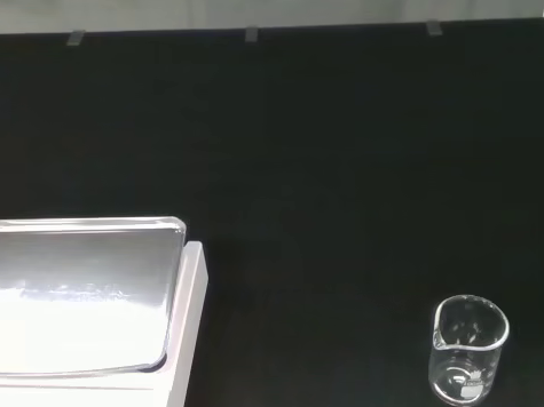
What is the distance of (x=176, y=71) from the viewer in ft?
3.157

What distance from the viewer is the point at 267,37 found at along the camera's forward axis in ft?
3.371

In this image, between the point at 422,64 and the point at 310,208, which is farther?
the point at 422,64

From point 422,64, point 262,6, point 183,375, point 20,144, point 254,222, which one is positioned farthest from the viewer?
point 262,6

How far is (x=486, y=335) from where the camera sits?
21.52 inches

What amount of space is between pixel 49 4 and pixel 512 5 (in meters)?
0.719

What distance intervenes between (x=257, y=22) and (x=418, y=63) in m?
0.285

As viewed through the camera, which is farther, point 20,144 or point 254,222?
point 20,144

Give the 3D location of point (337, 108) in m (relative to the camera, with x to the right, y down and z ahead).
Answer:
(0.083, -0.122, 0.882)

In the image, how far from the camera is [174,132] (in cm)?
85.6

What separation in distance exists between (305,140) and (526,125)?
0.268 metres

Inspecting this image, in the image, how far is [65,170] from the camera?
2.640 ft

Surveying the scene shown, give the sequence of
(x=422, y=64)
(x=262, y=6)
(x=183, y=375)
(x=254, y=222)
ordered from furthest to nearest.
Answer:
(x=262, y=6) > (x=422, y=64) > (x=254, y=222) > (x=183, y=375)

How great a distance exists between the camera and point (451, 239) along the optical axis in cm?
69.8

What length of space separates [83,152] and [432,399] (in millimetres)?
491

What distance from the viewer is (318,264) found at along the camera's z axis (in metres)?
0.678

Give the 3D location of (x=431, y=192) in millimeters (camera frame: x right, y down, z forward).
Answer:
(172, -12, 753)

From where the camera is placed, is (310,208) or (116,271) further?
(310,208)

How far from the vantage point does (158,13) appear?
3.630 ft

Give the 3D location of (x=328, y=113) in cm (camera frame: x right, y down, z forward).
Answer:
(7.0, -11.3, 87.4)

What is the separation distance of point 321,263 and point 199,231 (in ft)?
0.434

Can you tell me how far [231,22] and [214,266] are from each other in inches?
21.68

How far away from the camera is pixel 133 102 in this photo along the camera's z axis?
2.975 ft
